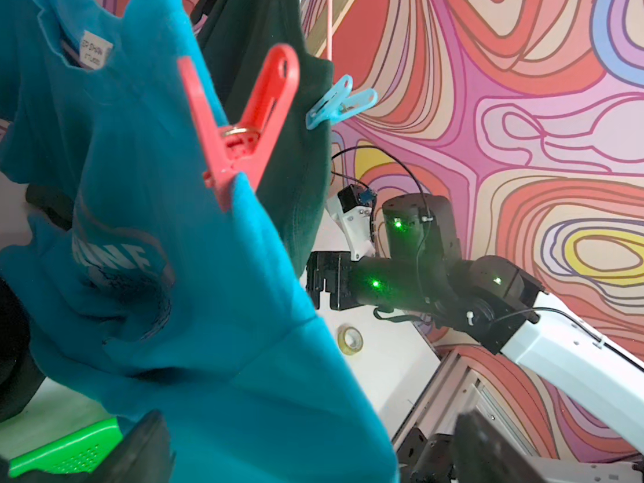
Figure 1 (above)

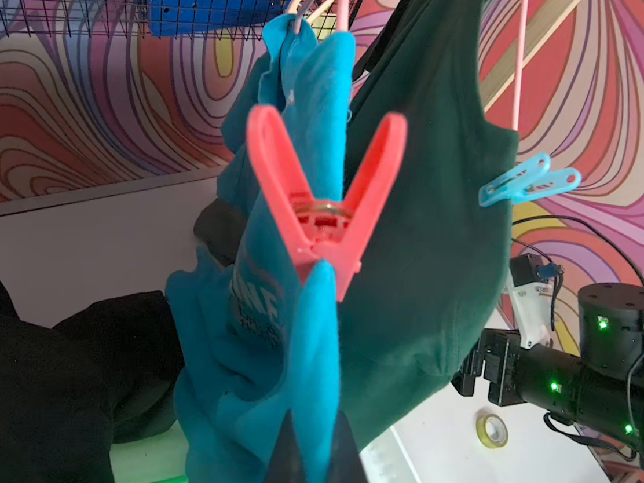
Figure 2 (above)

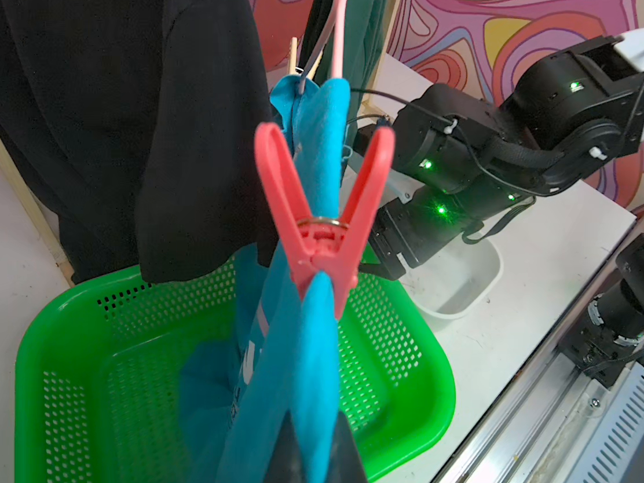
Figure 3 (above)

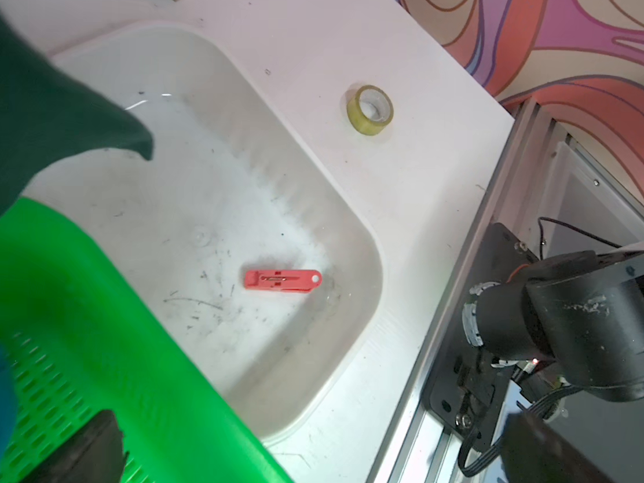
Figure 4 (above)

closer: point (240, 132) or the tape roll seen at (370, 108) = Point (240, 132)
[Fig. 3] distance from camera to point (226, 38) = 213 mm
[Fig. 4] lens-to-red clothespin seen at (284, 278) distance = 290 mm
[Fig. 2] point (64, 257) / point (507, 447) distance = 716 mm
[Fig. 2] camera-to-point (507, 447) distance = 632 mm
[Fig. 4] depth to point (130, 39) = 241 mm
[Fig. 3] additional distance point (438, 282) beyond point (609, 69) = 291 mm
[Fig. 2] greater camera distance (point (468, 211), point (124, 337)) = Point (124, 337)
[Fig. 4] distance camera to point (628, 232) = 522 mm
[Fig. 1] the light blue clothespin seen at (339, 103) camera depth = 282 mm
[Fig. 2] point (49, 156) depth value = 551 mm
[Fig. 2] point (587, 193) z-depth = 633 mm
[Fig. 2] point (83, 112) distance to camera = 524 mm
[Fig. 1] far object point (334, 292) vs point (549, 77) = Point (549, 77)
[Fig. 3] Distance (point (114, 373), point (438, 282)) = 425 mm
